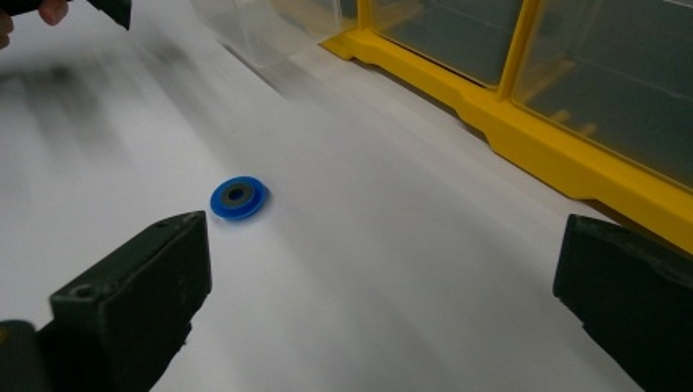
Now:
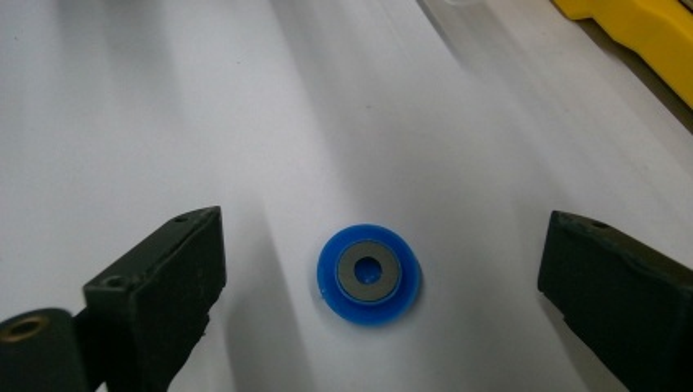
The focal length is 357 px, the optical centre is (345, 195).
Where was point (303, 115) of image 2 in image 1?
[197, 144]
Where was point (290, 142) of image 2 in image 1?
[191, 158]
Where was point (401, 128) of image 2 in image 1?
[254, 135]
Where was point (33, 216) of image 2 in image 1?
[45, 232]
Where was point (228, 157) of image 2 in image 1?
[156, 175]
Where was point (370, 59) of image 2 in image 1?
[233, 109]
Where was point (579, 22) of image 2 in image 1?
[351, 60]
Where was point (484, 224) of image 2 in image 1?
[304, 163]
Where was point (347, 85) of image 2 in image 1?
[221, 124]
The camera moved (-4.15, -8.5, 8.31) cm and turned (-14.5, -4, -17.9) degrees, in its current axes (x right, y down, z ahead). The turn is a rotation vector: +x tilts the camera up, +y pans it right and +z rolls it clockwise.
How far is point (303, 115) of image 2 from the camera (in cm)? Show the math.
In image 1: (197, 144)
Lens distortion: small
Without the rotation = (197, 144) rotated by (14.5, 4, 17.9) degrees = (252, 7)
Disparity in y = 7 - 115 = -108 px
Pixels from centre = 7 - 195 = -188 px
Depth = (focal length * move down - pixels from centre * move ahead) / disparity = (357 * (-8.5) - (-188) * 8.31) / (-108) = (-3034.5 - (-1562.28)) / (-108) = -1472.22 / (-108) = 13.6 cm
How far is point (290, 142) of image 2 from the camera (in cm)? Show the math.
In image 1: (191, 158)
Lens distortion: small
Without the rotation = (191, 158) rotated by (14.5, 4, 17.9) degrees = (243, 20)
Disparity in y = 20 - 142 = -122 px
Pixels from centre = 20 - 195 = -175 px
Depth = (focal length * move down - pixels from centre * move ahead) / disparity = (357 * (-8.5) - (-175) * 8.31) / (-122) = (-3034.5 - (-1454.25)) / (-122) = -1580.25 / (-122) = 13.0 cm
